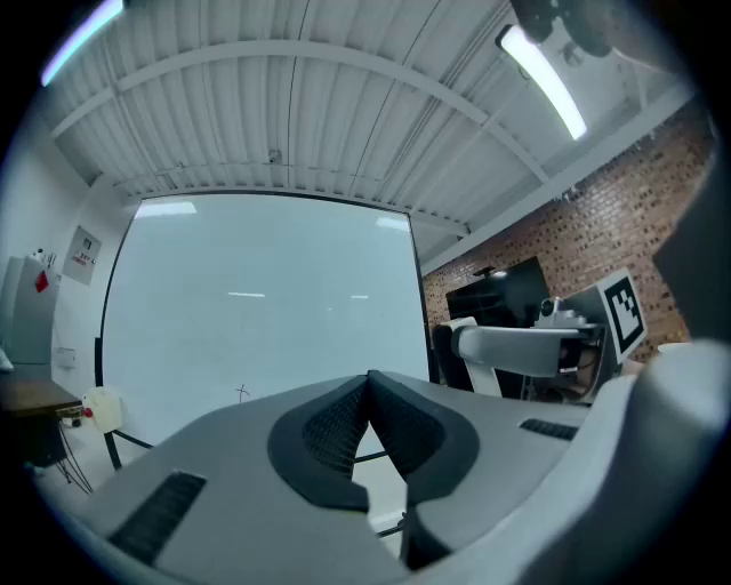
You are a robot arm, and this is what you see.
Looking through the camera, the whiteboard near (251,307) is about 39 centimetres away.
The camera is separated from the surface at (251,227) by 44 centimetres.
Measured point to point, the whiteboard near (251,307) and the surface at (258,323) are 5 centimetres apart.
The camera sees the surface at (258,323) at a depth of 39 centimetres.
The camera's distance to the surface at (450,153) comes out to 126 centimetres.
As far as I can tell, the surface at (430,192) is 169 centimetres from the camera.
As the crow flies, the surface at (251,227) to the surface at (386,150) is 144 centimetres.
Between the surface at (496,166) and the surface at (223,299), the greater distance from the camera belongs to the surface at (496,166).
